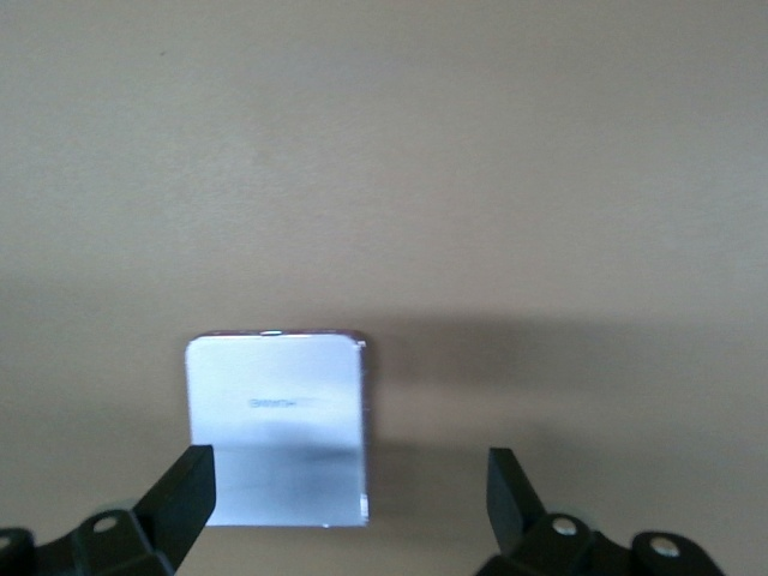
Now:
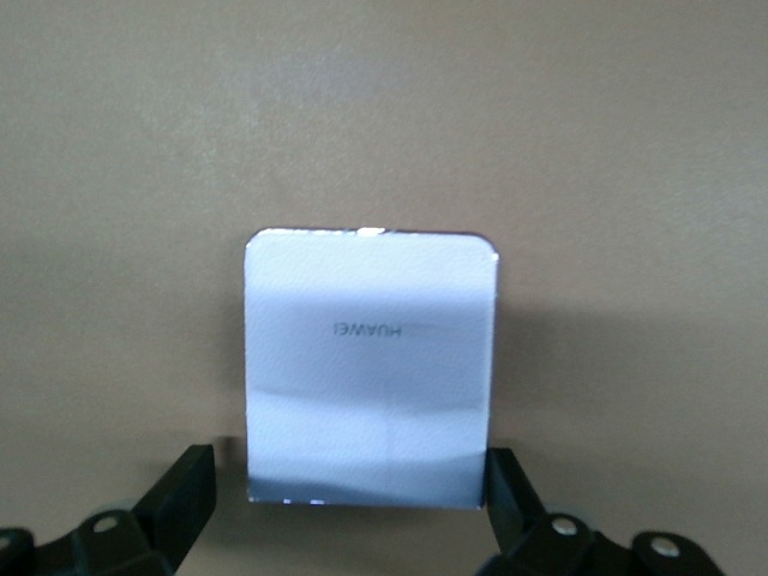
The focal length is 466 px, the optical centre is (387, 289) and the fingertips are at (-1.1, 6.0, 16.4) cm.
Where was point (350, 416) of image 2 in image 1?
[266, 463]
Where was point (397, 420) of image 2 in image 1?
[298, 465]
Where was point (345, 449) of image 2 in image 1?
[264, 487]
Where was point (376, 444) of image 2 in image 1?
[285, 483]
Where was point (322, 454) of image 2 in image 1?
[248, 491]
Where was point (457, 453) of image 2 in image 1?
[343, 487]
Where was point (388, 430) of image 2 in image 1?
[292, 472]
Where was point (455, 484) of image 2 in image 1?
[344, 509]
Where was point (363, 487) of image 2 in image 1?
[280, 513]
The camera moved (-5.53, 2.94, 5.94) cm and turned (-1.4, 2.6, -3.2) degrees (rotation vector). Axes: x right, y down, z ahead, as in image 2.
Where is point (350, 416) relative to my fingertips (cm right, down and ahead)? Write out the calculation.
Same point in image 1: (266, 463)
Lens distortion: small
With the camera's turn undone = (266, 463) rotated by (1.4, -2.6, 3.2) degrees = (235, 445)
Parallax in x = 235 - 350 = -115 px
Pixels from centre = 235 - 387 = -152 px
Depth = (focal length · move right - pixels from centre · move ahead) / parallax = (466 · (-5.53) - (-152) · 5.94) / (-115) = (-2576.98 - (-902.88)) / (-115) = -1674.1 / (-115) = 14.6 cm
Right of the camera = (x - centre x) · depth / focal length = (350 - 387) · 14.6 / 466 = -1.2 cm
Down from the camera = (y - centre y) · depth / focal length = (416 - 289) · 14.6 / 466 = 4.0 cm
From the fingertips = (right, down, depth) - fingertips = (-1.2, 4.0, 14.6) - (-1.1, 6.0, 16.4) = (-0.1, -2.0, -1.8) cm
Between the fingers? no
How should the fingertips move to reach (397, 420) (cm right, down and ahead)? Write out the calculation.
Same point in image 1: (298, 465)
Lens distortion: small
With the camera's turn undone = (298, 465) rotated by (1.4, -2.6, 3.2) degrees = (267, 448)
Parallax in x = 267 - 397 = -130 px
Pixels from centre = 267 - 387 = -120 px
Depth = (focal length · move right - pixels from centre · move ahead) / parallax = (466 · (-5.53) - (-120) · 5.94) / (-130) = (-2576.98 - (-712.8)) / (-130) = -1864.18 / (-130) = 14.3 cm
Right of the camera = (x - centre x) · depth / focal length = (397 - 387) · 14.3 / 466 = 0.3 cm
Down from the camera = (y - centre y) · depth / focal length = (420 - 289) · 14.3 / 466 = 4.0 cm
From the fingertips = (right, down, depth) - fingertips = (0.3, 4.0, 14.3) - (-1.1, 6.0, 16.4) = (1.4, -2.0, -2.1) cm
Between the fingers? no
